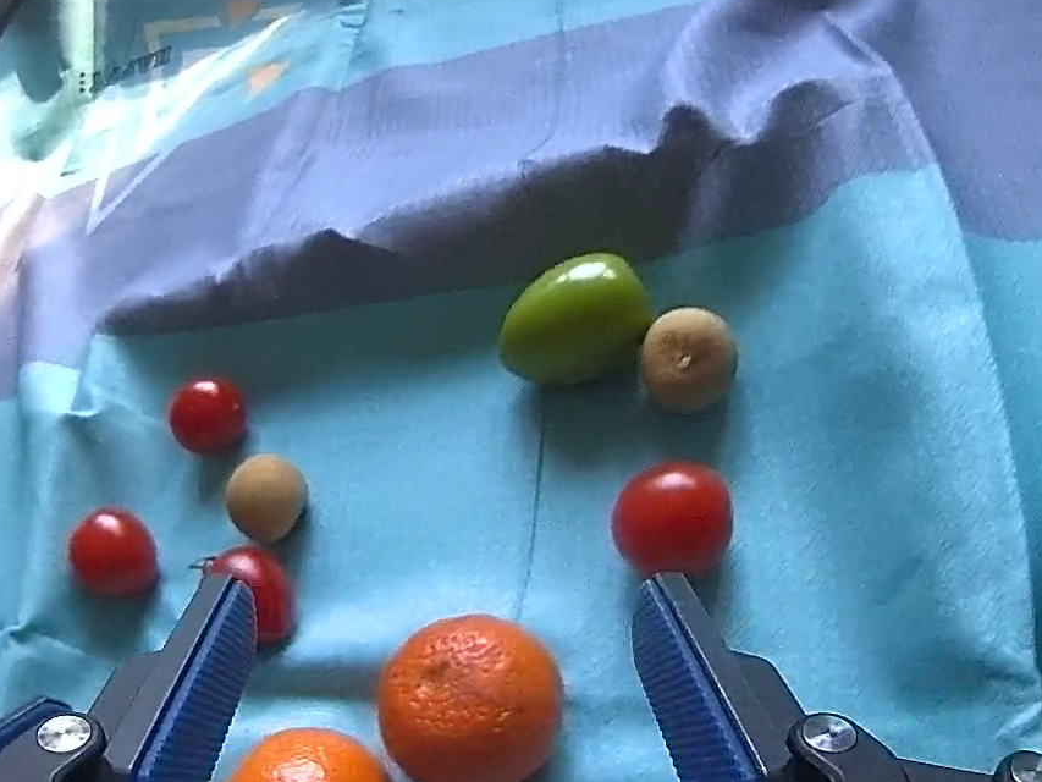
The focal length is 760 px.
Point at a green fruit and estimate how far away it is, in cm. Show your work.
Position in the image: (579, 321)
Edges: (500, 355), (644, 291)
Span in the image = √((644 - 500)² + (355 - 291)²) = 158 px
Physical span ≈ 4.4 cm
Depth = focal length × physical span / span in the image = 760 × 4.4 / 158 = 21.2 cm
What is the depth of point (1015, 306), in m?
0.163
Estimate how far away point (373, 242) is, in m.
0.241
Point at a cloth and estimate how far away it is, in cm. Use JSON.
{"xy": [436, 84], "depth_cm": 32.1}
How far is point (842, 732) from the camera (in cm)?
7.3
